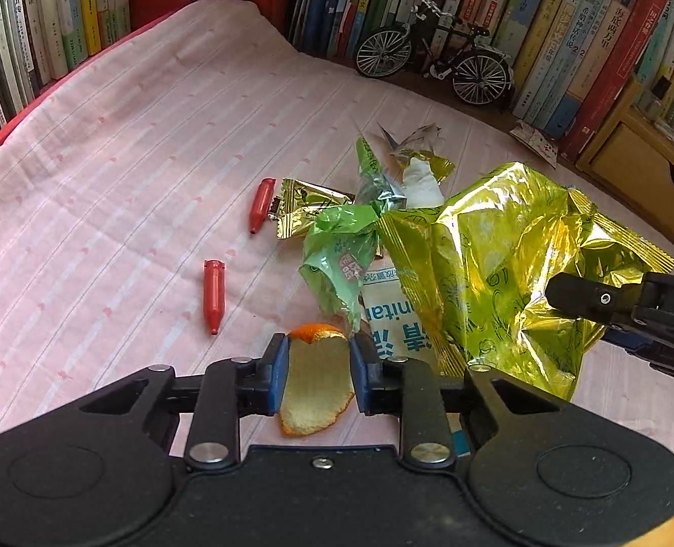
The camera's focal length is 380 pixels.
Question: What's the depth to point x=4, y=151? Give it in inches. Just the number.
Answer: 7.3

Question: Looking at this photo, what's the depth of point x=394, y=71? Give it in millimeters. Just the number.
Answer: 357

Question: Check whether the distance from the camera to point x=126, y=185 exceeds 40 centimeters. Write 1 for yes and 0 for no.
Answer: 0

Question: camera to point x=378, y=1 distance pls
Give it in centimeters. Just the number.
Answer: 31.3

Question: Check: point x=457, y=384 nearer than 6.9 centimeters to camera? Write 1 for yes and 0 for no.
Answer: 0

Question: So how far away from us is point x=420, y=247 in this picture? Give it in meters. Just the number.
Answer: 0.171

